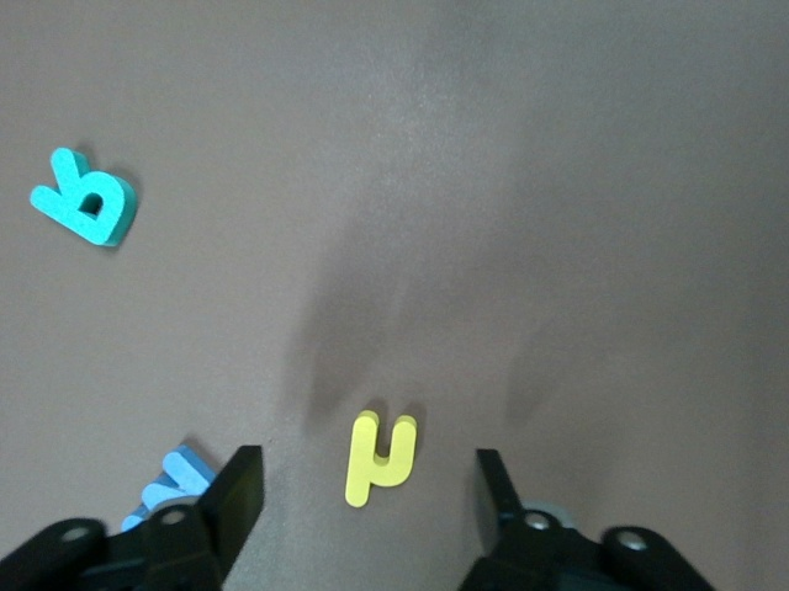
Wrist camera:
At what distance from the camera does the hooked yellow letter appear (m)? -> 0.173
